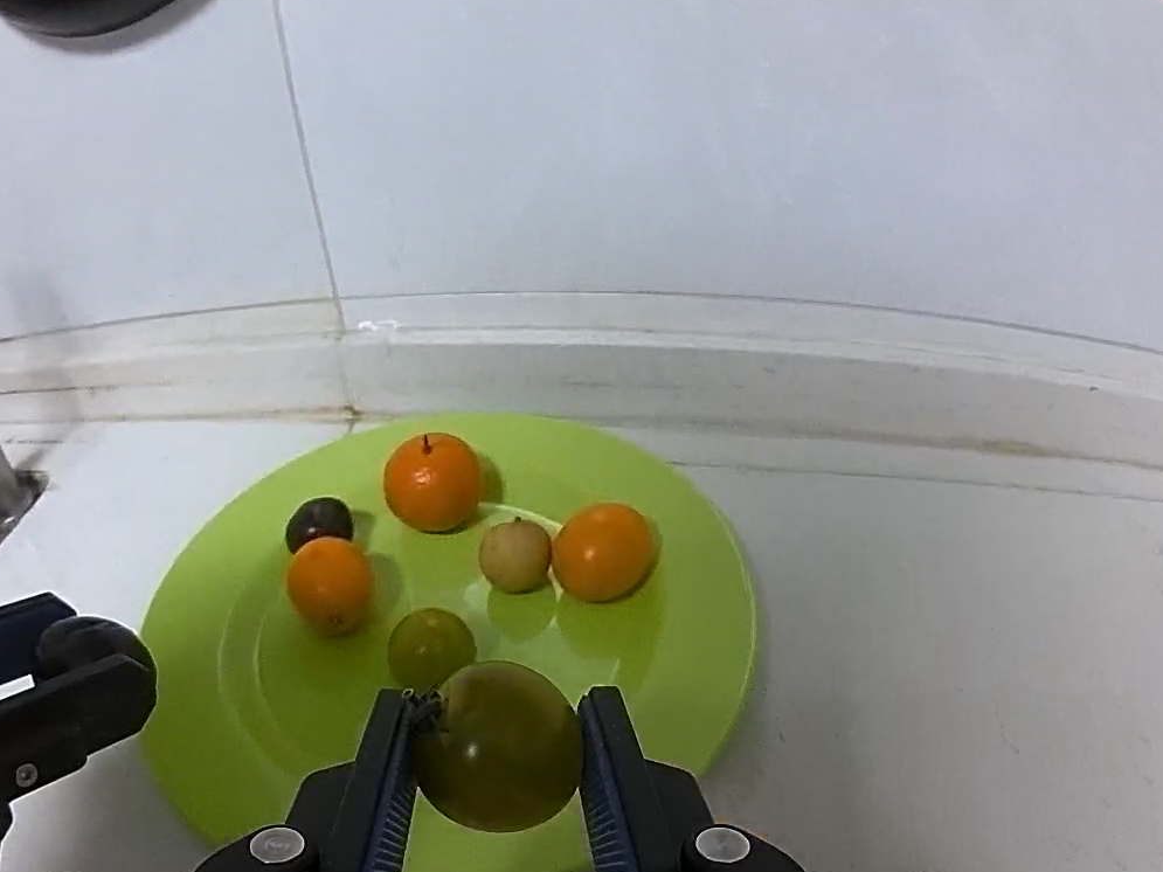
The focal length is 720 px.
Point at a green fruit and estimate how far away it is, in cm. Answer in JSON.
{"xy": [502, 753], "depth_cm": 10.4}
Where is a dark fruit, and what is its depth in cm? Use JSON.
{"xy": [326, 516], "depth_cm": 27.4}
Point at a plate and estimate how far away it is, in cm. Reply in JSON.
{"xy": [262, 700], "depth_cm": 23.4}
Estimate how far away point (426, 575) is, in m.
0.275
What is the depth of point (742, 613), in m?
0.223
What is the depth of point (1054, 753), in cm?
18.0
